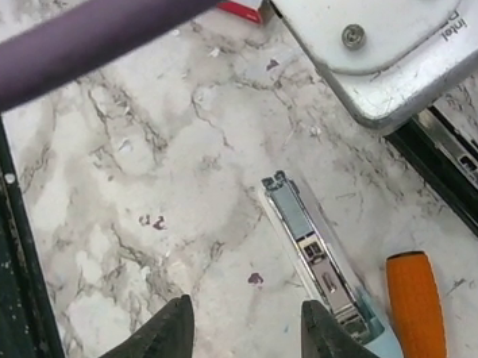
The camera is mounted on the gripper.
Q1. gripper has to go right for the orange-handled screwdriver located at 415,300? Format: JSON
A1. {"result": true}

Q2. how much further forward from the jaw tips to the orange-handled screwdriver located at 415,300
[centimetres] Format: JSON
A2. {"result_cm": 7.9}

